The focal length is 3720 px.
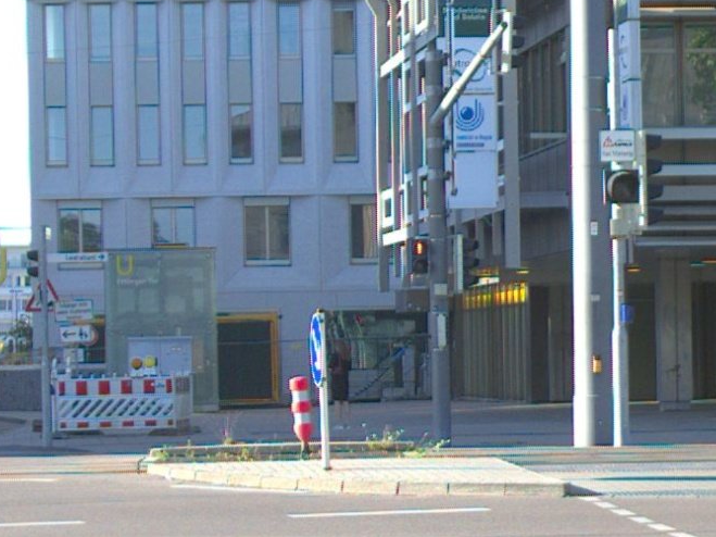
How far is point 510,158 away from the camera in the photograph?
66.9 metres

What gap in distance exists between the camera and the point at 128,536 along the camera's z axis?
2499 cm

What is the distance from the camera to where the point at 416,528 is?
25432mm

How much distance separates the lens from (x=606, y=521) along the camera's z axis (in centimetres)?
2602

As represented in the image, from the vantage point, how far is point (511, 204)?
67.0 meters

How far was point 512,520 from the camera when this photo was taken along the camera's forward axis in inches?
1030

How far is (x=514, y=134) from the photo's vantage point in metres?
66.9
